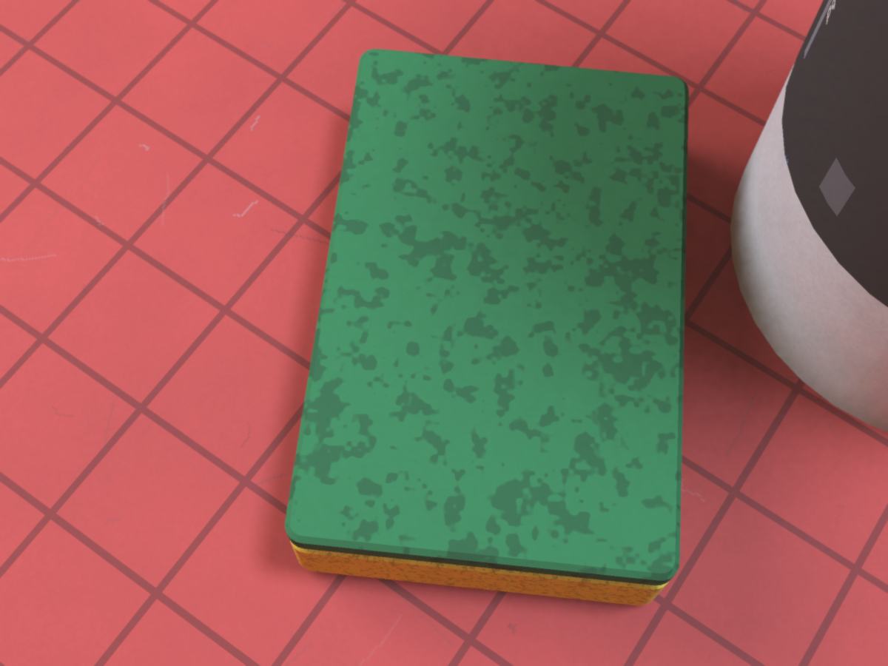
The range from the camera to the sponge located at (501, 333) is 8.5 inches.
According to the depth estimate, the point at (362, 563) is 8.2 inches from the camera.
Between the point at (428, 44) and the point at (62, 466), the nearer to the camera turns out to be the point at (62, 466).
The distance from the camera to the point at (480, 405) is 8.2 inches.
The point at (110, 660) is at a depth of 8.4 inches.
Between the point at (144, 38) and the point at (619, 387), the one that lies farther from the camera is the point at (144, 38).
